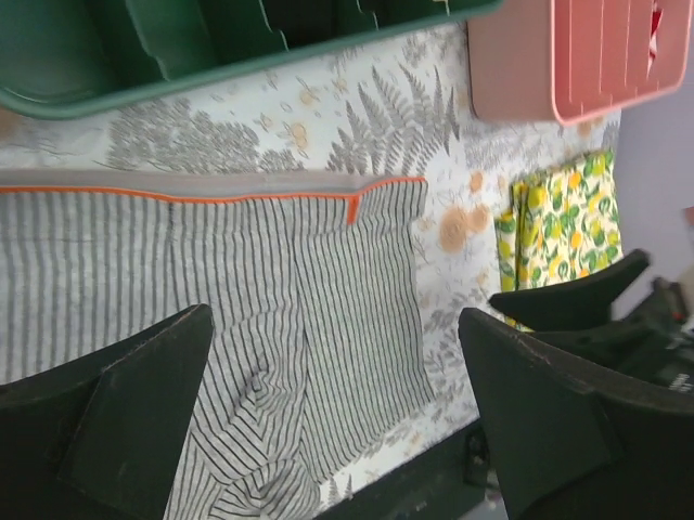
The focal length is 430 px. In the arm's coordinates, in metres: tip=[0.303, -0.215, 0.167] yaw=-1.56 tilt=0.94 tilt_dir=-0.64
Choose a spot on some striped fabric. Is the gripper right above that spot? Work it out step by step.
Striped fabric: at (315, 371)
Spot straight below the gripper: (183, 258)
Error right in the picture ≈ 0.099 m
Error up in the picture ≈ -0.101 m
Picture right, in the arm's axes = (cos(yaw), sin(yaw)) = (cos(-1.56), sin(-1.56)) = (0.011, -1.000)
Picture up, in the arm's axes = (-sin(yaw), cos(yaw)) = (1.000, 0.011)
Move = error right × picture right + error up × picture up = 0.099 × (0.011, -1.000) + (-0.101) × (1.000, 0.011) = (-0.100, -0.100) m
Goal = tip + move = (0.303, -0.215) + (-0.100, -0.100) = (0.203, -0.315) m
Length of the move = √((-0.100)² + (-0.100)²) = 0.141 m
Lined up (within 0.02 m)? 0.141 ≥ 0.02, so no
